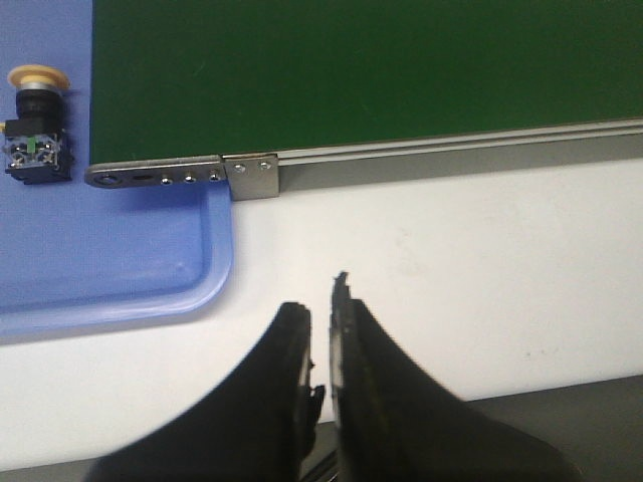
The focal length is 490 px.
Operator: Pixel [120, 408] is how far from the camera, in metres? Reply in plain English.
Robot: Pixel [120, 408] appears at a camera distance of 0.300 metres.
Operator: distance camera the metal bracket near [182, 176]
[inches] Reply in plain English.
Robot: Measured from the camera, the metal bracket near [182, 176] is 11.9 inches away.
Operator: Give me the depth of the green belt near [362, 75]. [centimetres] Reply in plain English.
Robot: The green belt near [362, 75] appears at a camera distance of 32.5 centimetres.
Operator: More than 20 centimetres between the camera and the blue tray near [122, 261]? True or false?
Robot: true
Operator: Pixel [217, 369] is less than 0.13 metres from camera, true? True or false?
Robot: false
